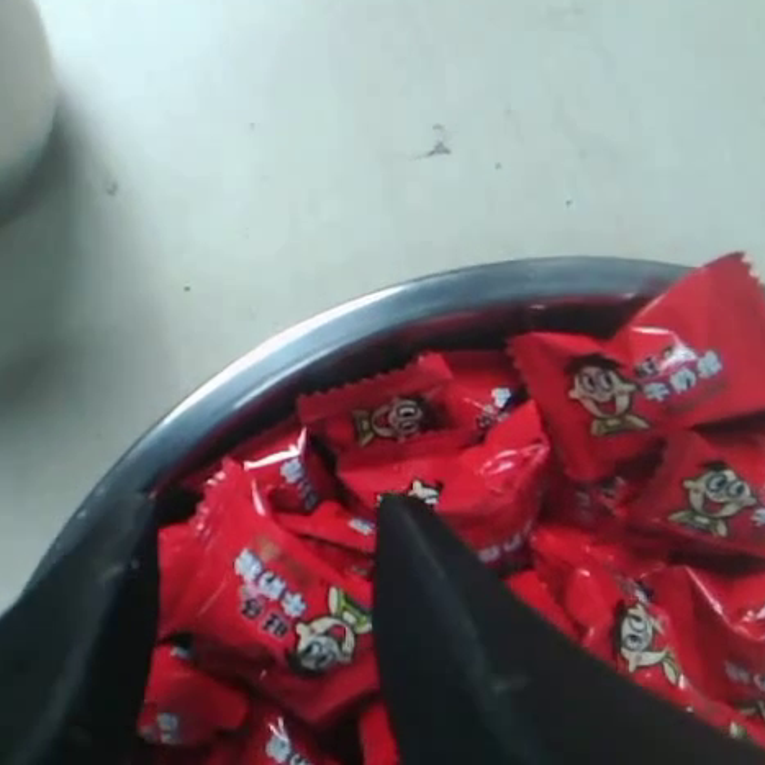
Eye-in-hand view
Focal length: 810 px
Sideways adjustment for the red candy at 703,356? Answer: 76 millimeters right.
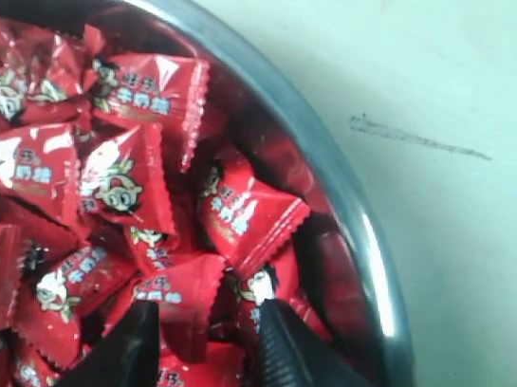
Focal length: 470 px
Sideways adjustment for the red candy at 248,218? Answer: 11 millimeters right.
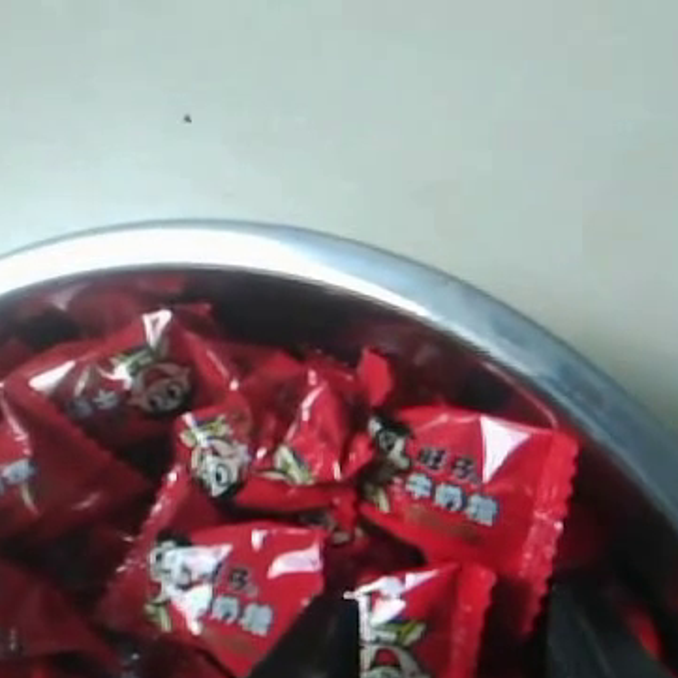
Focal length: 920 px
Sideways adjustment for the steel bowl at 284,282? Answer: 26 millimeters left.
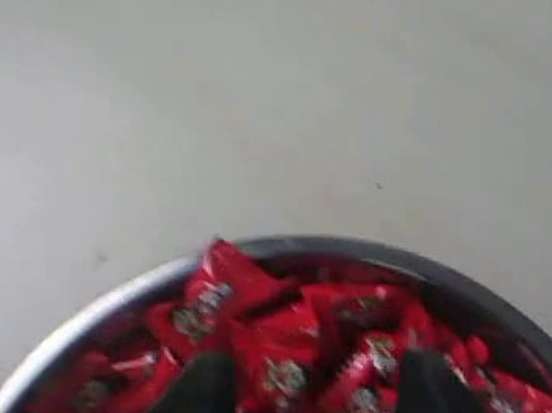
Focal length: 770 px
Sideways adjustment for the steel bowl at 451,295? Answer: 49 millimeters right.
